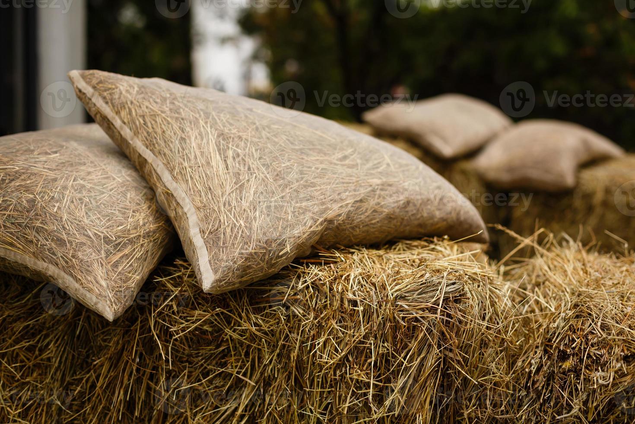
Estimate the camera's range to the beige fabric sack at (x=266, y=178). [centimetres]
85.9

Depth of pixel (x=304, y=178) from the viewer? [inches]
34.5

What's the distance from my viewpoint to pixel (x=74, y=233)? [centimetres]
81.5

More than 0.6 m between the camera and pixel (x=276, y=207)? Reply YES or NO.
YES

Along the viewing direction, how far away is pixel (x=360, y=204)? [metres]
0.890

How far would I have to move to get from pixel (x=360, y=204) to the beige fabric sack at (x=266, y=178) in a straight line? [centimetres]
13.4

